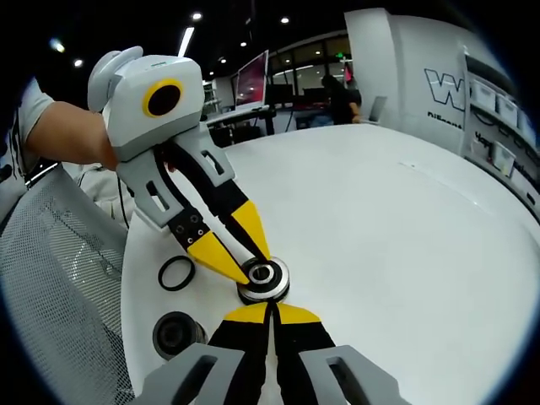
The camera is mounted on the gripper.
Which is at less depth: the round silver metal wheel seen at (263, 277) or the white desk seen at (380, 219)? -> round silver metal wheel
Which is at less depth: point (351, 211) or point (162, 326)? -> point (162, 326)
Which is at less depth: point (308, 315) or point (224, 254)? -> point (308, 315)
Which is at less depth: point (139, 194) or point (297, 126)? -> point (139, 194)
